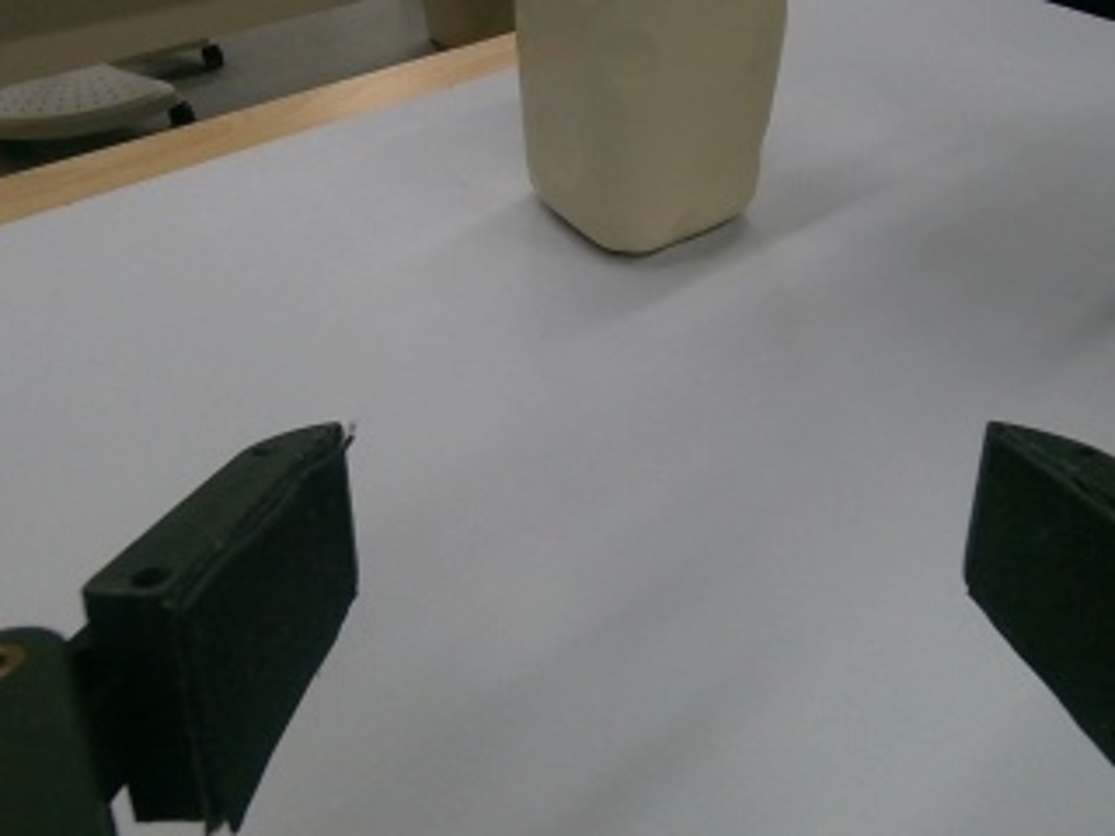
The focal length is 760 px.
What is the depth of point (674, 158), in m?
0.276
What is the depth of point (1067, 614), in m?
0.080
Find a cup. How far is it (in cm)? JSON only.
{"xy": [649, 113], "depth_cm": 25.9}
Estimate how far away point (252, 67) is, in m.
1.881
